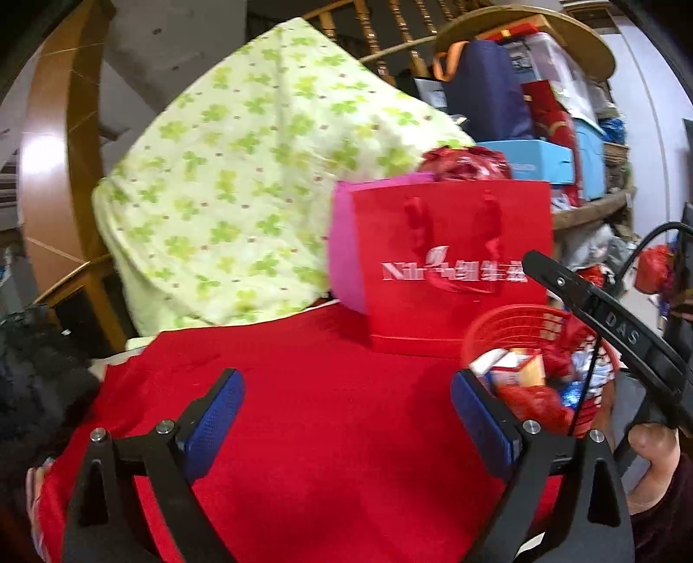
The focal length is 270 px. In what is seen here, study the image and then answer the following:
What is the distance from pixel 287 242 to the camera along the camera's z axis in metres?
1.039

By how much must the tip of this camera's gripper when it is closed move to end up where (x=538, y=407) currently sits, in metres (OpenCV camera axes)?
(0.189, 0.073, 0.063)

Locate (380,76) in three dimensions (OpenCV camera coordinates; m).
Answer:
(0.189, -1.188, 1.058)

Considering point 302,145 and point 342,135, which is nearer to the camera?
point 342,135

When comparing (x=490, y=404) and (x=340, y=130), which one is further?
(x=340, y=130)

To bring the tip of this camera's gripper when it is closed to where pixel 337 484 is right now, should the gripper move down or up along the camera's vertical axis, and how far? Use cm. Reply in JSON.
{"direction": "down", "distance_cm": 22.4}

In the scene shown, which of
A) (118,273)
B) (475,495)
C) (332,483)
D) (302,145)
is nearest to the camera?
(475,495)

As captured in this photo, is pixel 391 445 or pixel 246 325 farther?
pixel 246 325

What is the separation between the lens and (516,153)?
19.59 inches

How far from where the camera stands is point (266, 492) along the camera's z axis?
30.0 cm

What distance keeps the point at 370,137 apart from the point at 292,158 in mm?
308

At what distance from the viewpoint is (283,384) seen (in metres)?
0.530

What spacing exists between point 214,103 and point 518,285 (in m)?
1.267

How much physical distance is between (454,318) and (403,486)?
302 mm

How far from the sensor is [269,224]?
1.018m

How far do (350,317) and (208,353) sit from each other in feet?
1.393

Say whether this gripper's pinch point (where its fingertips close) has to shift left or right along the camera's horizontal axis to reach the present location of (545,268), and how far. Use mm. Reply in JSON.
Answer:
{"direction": "right", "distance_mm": 140}

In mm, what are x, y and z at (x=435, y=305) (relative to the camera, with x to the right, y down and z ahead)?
(162, 14, 464)

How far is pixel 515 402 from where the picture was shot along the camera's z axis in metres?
0.217

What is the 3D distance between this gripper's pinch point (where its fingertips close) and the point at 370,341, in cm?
47.7

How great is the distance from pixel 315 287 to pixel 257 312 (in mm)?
239

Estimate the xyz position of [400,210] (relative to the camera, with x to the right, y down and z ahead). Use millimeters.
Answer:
(91, -144, 421)

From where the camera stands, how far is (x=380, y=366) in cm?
51.6

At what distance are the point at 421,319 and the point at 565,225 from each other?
498 mm

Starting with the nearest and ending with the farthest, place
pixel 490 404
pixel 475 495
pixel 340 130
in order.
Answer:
pixel 490 404 → pixel 475 495 → pixel 340 130

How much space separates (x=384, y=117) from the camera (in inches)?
24.70

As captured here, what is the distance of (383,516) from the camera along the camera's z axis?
0.804 feet
